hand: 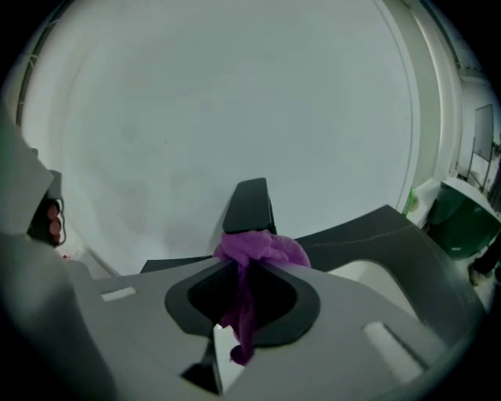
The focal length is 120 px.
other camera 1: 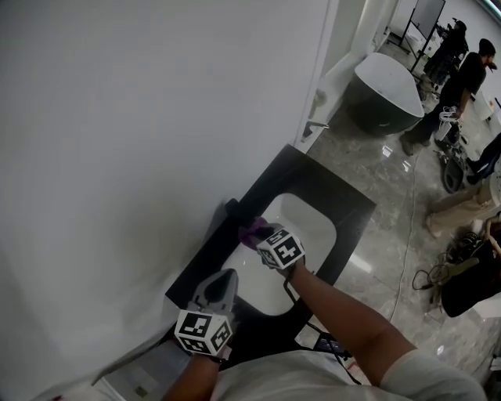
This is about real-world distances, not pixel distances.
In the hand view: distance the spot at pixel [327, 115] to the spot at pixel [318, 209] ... 18 centimetres
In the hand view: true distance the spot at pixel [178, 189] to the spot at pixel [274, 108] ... 21 centimetres
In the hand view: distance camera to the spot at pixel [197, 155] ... 18 centimetres
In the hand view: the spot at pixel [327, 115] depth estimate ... 16 centimetres
